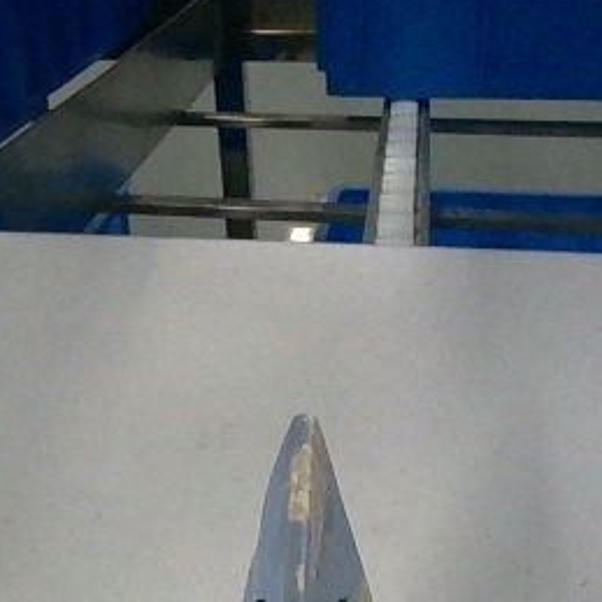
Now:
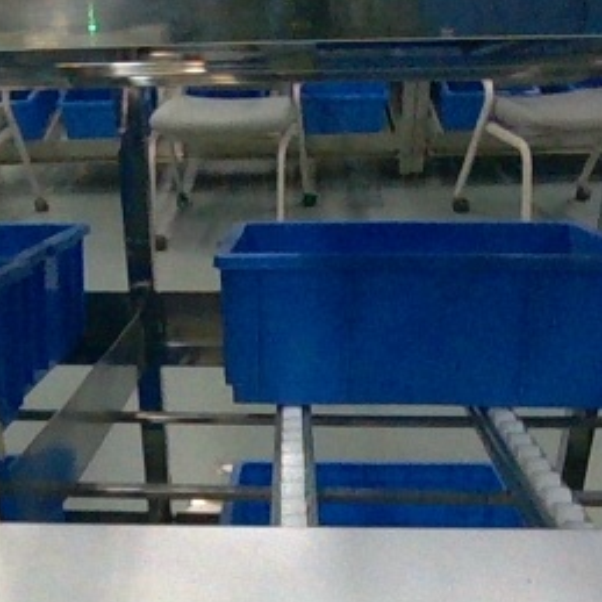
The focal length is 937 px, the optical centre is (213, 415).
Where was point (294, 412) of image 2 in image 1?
[406, 108]
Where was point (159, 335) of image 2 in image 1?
[242, 20]
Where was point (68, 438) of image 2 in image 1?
[105, 138]
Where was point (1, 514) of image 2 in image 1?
out of view
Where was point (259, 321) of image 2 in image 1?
out of view
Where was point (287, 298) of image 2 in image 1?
out of view
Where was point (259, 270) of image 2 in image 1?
out of view
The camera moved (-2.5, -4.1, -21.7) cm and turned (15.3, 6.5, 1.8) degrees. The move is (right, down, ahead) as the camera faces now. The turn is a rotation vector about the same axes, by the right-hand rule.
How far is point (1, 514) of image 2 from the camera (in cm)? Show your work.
In image 1: out of view, so can't triangulate
Estimated depth ≈ 66.3 cm
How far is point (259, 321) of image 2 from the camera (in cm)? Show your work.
In image 1: out of view, so can't triangulate
Estimated depth ≈ 102.5 cm
